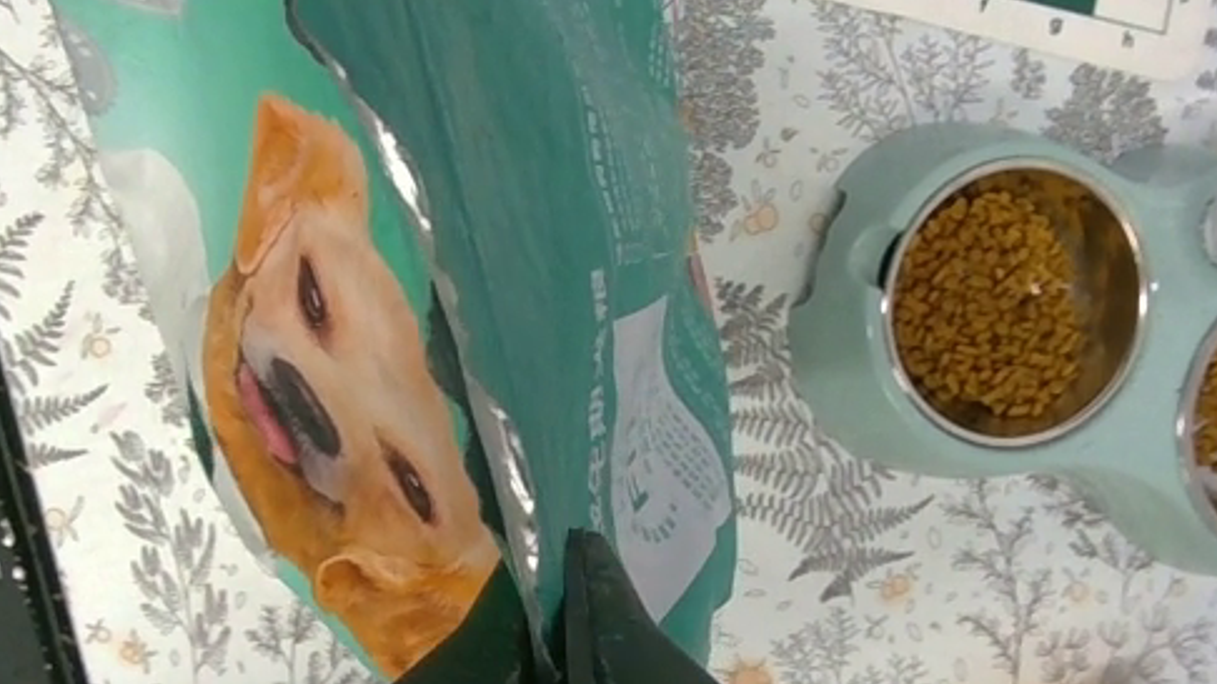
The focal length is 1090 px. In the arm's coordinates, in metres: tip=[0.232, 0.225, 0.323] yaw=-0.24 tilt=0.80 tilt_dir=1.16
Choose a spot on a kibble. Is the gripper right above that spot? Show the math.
Kibble: at (982, 306)
Where the gripper would land: (448, 393)
Error right in the image ≈ 0.229 m
Error up in the image ≈ 0.035 m
Image right, in the arm's axes = (cos(yaw), sin(yaw)) = (cos(-0.24), sin(-0.24)) = (0.971, -0.238)
Image up, in the arm's axes = (-sin(yaw), cos(yaw)) = (0.238, 0.971)
Move = error right × image right + error up × image up = 0.229 × (0.971, -0.238) + 0.035 × (0.238, 0.971) = (0.231, -0.021) m
Goal = tip + move = (0.232, 0.225) + (0.231, -0.021) = (0.463, 0.204) m
Distance to move = √(0.231² + (-0.021)²) = 0.232 m
Lined up (within 0.02 m)? 0.232 ≥ 0.02, so no
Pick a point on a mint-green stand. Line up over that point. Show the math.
Mint-green stand: at (1115, 457)
Where the gripper would land: (448, 393)
Error right in the image ≈ 0.281 m
Error up in the image ≈ -0.030 m
Image right, in the arm's axes = (cos(yaw), sin(yaw)) = (cos(-0.24), sin(-0.24)) = (0.971, -0.238)
Image up, in the arm's axes = (-sin(yaw), cos(yaw)) = (0.238, 0.971)
Move = error right × image right + error up × image up = 0.281 × (0.971, -0.238) + (-0.030) × (0.238, 0.971) = (0.266, -0.096) m
Goal = tip + move = (0.232, 0.225) + (0.266, -0.096) = (0.498, 0.129) m
Distance to move = √(0.266² + (-0.096)²) = 0.283 m
Already lined up (within 0.02 m)? 0.283 ≥ 0.02, so no
